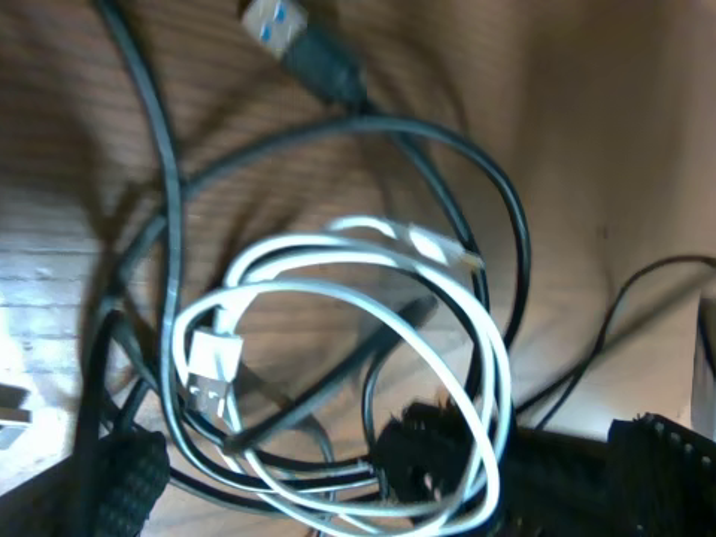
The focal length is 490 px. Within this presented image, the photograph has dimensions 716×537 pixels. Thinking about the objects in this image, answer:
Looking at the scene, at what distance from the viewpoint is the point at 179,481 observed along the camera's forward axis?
0.574ft

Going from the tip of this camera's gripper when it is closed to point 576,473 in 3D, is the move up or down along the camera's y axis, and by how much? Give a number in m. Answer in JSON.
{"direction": "down", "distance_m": 0.023}

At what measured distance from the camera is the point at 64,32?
0.10 metres

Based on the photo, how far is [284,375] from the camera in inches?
7.44

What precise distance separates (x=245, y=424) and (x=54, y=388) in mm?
70

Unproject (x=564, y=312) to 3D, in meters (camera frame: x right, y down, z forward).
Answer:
(0.137, 0.029, 0.317)

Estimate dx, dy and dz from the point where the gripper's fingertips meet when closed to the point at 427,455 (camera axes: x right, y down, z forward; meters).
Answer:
(0.020, 0.025, 0.058)

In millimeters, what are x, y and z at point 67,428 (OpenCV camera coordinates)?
(-86, 47, 144)

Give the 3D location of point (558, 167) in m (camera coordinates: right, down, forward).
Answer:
(0.099, -0.050, 0.236)

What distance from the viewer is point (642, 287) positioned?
0.39 metres

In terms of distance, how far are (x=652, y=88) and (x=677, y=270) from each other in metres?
0.23

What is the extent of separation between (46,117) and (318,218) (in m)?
0.08

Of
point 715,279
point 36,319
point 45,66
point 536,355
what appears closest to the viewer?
point 45,66

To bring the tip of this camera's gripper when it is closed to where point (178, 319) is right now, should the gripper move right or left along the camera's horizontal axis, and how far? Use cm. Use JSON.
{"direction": "left", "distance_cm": 5.5}

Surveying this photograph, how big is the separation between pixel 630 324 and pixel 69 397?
417mm

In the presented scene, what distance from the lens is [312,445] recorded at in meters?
0.22

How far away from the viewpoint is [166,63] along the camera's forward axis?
115 mm

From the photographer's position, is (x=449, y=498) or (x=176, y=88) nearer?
(x=176, y=88)

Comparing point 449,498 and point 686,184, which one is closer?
point 449,498

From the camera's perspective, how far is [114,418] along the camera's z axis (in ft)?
0.49

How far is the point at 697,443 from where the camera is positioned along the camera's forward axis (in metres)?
0.07

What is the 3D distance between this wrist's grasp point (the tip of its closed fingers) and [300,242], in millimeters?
67

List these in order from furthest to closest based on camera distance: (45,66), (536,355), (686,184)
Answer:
(686,184), (536,355), (45,66)

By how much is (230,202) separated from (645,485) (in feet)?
0.39

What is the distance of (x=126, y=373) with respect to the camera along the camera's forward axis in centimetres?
14.7

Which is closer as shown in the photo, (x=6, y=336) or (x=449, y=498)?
(x=6, y=336)

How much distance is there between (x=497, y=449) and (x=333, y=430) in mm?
98
